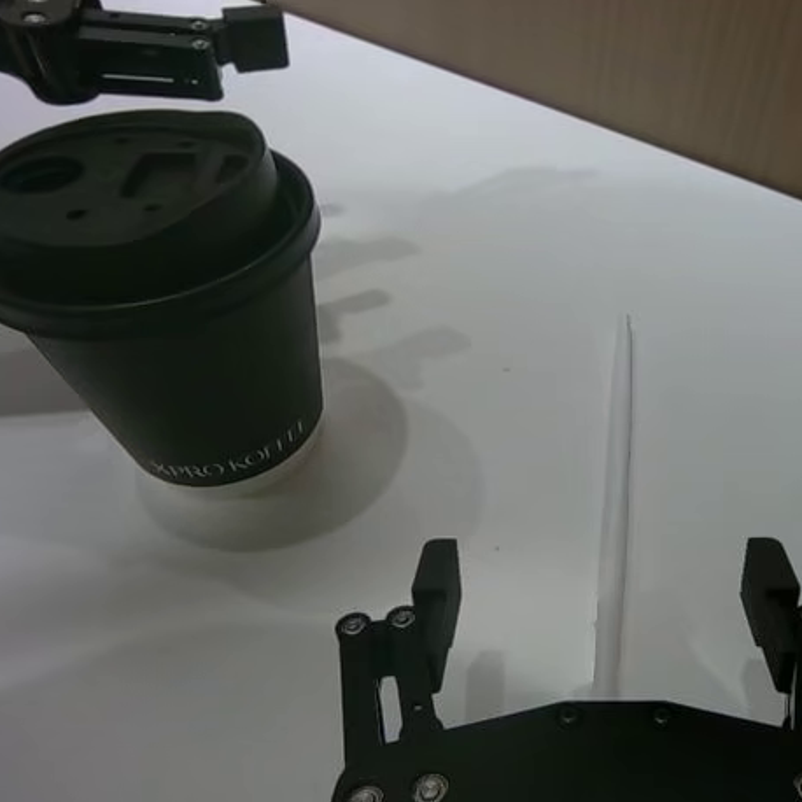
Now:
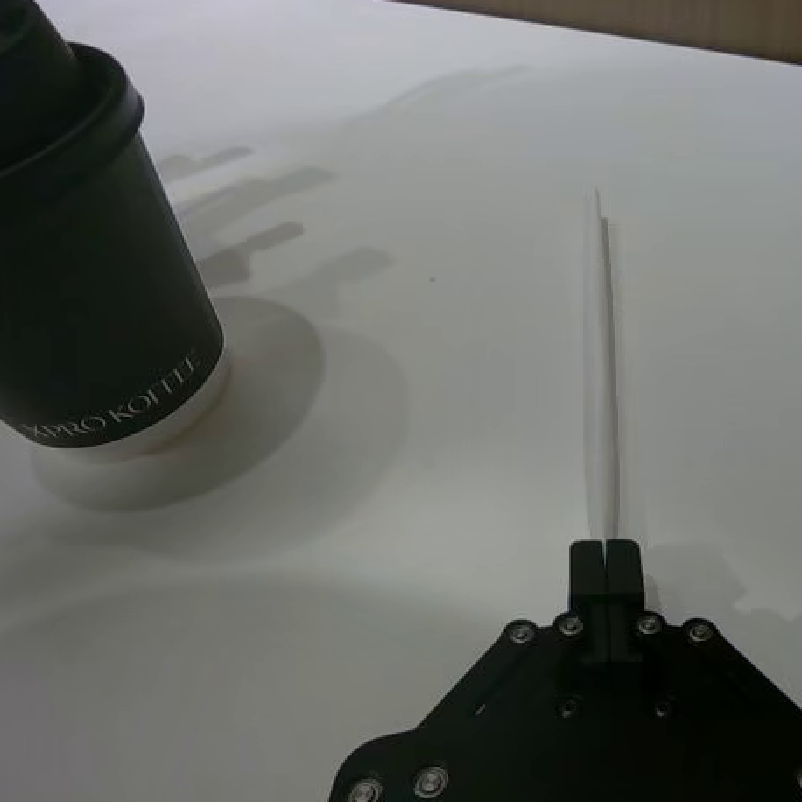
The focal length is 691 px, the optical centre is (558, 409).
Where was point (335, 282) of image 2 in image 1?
[417, 357]
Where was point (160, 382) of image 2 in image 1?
[275, 441]
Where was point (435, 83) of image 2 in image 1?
[513, 173]
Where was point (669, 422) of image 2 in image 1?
[706, 538]
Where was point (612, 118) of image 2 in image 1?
[671, 237]
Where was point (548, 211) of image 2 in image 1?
[611, 319]
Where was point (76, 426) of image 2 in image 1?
[198, 470]
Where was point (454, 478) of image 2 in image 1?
[518, 562]
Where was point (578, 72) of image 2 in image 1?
[644, 186]
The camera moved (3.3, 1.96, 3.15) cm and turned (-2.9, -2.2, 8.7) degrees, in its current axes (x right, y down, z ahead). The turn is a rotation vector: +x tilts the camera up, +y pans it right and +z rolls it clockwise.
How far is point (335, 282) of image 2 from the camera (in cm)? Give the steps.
Match in image 1: (417, 357)
Lens distortion: small
With the camera's turn undone = (417, 357) rotated by (2.9, 2.2, -8.7) degrees = (435, 342)
Disparity in x = 435 − 335 = 100 px
Pixels from centre = 435 − 558 = -123 px
Depth = (focal length × move right − pixels from centre × move ahead) ÷ disparity = (691 × 3.3 − (-123) × 3.15) ÷ 100 = (2280.3 − (-387.45)) ÷ 100 = 2667.75 ÷ 100 = 26.7 cm
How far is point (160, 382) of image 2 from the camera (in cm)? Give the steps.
Match in image 1: (275, 441)
Lens distortion: small
With the camera's turn undone = (275, 441) rotated by (2.9, 2.2, -8.7) degrees = (311, 446)
Disparity in x = 311 − 160 = 151 px
Pixels from centre = 311 − 558 = -247 px
Depth = (focal length × move right − pixels from centre × move ahead) ÷ disparity = (691 × 3.3 − (-247) × 3.15) ÷ 151 = (2280.3 − (-778.05)) ÷ 151 = 3058.35 ÷ 151 = 20.3 cm
